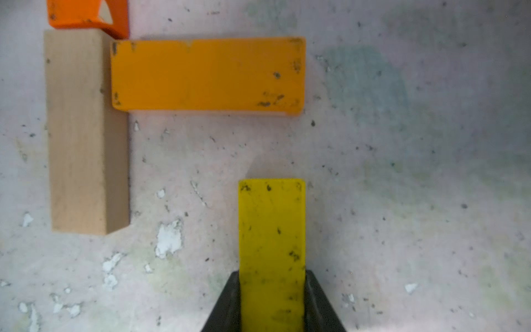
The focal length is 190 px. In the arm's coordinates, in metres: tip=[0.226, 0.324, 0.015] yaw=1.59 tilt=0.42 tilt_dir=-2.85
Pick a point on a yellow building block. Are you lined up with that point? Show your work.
Yellow building block: at (279, 242)
Going straight down, the gripper lands at: (269, 278)
Offset right in the image ≈ 0.005 m
Offset up in the image ≈ 0.025 m
Image right, in the arm's axes = (cos(yaw), sin(yaw)) = (cos(1.59), sin(1.59)) = (-0.019, 1.000)
Image up, in the arm's axes = (-sin(yaw), cos(yaw)) = (-1.000, -0.019)
Move = offset right · image right + offset up · image up = 0.005 · (-0.019, 1.000) + 0.025 · (-1.000, -0.019) = (-0.025, 0.005) m
Goal = tip + move = (0.226, 0.324) + (-0.025, 0.005) = (0.201, 0.329) m
Distance to move = √((-0.025)² + 0.005²) = 0.025 m
Lined up (within 0.02 m)? 0.025 ≥ 0.02, so no
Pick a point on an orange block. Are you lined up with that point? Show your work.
Orange block: at (70, 14)
Going straight down, the gripper lands at: (269, 278)
Offset right in the image ≈ -0.088 m
Offset up in the image ≈ 0.117 m
Image right, in the arm's axes = (cos(yaw), sin(yaw)) = (cos(1.59), sin(1.59)) = (-0.019, 1.000)
Image up, in the arm's axes = (-sin(yaw), cos(yaw)) = (-1.000, -0.019)
Move = offset right · image right + offset up · image up = -0.088 · (-0.019, 1.000) + 0.117 · (-1.000, -0.019) = (-0.115, -0.090) m
Goal = tip + move = (0.226, 0.324) + (-0.115, -0.090) = (0.111, 0.234) m
Distance to move = √((-0.115)² + (-0.090)²) = 0.146 m
Lined up (within 0.02 m)? 0.146 ≥ 0.02, so no
